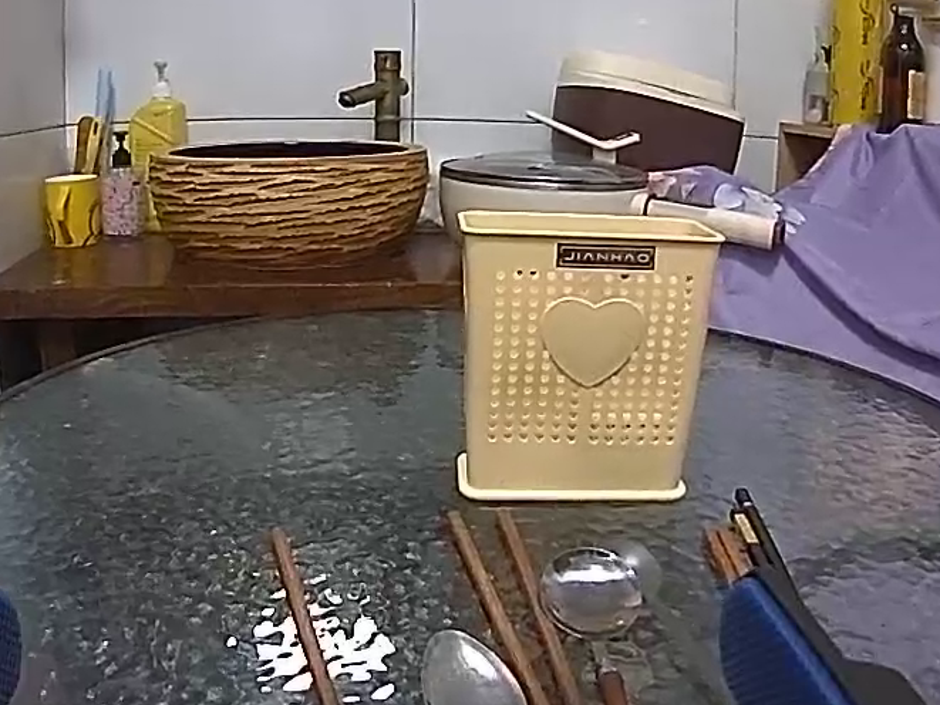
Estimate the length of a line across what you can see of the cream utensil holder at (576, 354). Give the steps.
True span ≈ 13.5 cm
Opposite edges: (466, 356), (702, 358)
Span in pixels = √((702 - 466)² + (358 - 356)²) = 236 px
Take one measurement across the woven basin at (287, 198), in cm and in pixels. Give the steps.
True span ≈ 36.0 cm
Opposite edges: (153, 208), (423, 201)
Span in pixels = √((423 - 153)² + (208 - 201)²) = 270 px
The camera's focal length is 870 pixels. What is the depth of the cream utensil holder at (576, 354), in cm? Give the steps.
Depth = focal length · true span / span in pixels = 870 · 13.5 / 236 = 49.8 cm
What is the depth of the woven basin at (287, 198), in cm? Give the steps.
Depth = focal length · true span / span in pixels = 870 · 36.0 / 270 = 116.0 cm
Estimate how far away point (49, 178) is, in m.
1.33
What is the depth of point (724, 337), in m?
0.82
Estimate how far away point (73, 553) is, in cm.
43.1
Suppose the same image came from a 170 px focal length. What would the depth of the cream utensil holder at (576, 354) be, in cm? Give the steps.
Depth = focal length · true span / span in pixels = 170 · 13.5 / 236 = 9.7 cm
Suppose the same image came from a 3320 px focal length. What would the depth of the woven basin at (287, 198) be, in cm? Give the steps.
Depth = focal length · true span / span in pixels = 3320 · 36.0 / 270 = 442.7 cm
